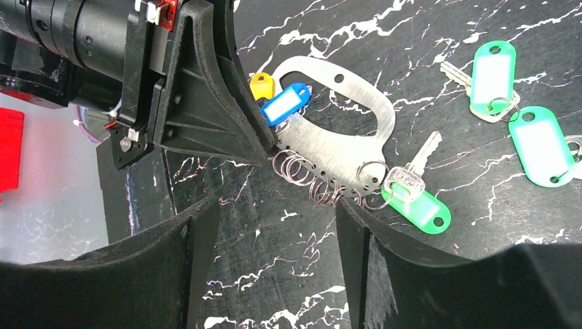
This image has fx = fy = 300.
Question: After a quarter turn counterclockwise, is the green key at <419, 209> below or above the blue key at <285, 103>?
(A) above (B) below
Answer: A

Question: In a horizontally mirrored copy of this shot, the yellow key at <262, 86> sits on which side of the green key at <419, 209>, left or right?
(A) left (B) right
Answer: B

